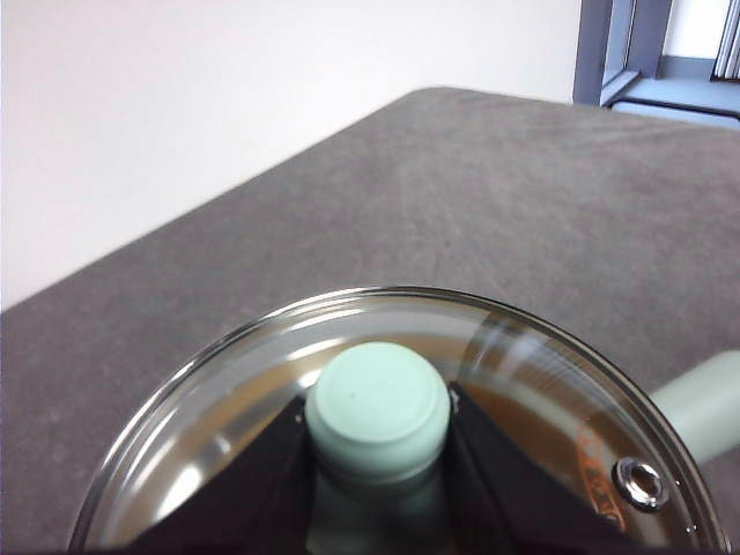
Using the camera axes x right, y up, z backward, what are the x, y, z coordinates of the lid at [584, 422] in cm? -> (5.9, -4.2, -15.1)
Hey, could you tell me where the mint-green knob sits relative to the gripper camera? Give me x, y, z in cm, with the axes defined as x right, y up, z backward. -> (0.0, -2.5, -10.6)
